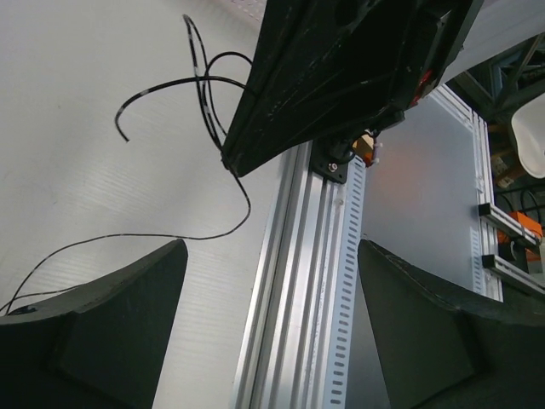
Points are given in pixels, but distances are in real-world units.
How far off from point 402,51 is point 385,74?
12 mm

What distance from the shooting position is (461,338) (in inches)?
2.68

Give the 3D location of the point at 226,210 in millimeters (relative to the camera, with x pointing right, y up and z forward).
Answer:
(-58, -1, 405)

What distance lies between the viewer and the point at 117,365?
0.284 ft

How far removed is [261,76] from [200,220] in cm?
27.4

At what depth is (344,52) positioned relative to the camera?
0.414ft

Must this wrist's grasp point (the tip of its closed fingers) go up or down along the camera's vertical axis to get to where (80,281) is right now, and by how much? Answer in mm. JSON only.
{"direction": "down", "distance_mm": 48}

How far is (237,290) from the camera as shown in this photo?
0.39 meters

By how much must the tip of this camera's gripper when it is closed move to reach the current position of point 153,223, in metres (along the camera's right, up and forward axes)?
(-0.126, 0.003, 0.202)

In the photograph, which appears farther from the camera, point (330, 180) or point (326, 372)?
point (330, 180)

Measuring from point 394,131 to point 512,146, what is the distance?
244.6cm

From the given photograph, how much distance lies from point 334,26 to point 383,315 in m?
0.10

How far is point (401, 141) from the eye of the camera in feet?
2.18

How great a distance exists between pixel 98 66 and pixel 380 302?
0.38 metres

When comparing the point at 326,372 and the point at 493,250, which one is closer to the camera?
the point at 326,372

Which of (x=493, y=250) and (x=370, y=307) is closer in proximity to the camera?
(x=370, y=307)

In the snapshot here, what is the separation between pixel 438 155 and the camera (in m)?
0.74

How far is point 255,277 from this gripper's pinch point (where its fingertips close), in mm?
266

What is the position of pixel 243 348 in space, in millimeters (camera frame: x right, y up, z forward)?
(-35, -156, 375)

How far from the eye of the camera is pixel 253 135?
0.459 feet

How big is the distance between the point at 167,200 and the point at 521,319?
34.6cm

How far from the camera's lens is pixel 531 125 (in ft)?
7.48

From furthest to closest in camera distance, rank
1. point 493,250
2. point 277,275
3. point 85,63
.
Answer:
1. point 493,250
2. point 277,275
3. point 85,63

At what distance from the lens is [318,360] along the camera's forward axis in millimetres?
428

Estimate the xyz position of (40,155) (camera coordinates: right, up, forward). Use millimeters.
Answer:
(-218, 50, 307)

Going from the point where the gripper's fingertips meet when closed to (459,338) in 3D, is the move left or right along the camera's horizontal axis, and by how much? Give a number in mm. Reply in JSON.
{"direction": "right", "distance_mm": 40}

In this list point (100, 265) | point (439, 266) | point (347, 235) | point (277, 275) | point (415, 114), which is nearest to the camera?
point (100, 265)
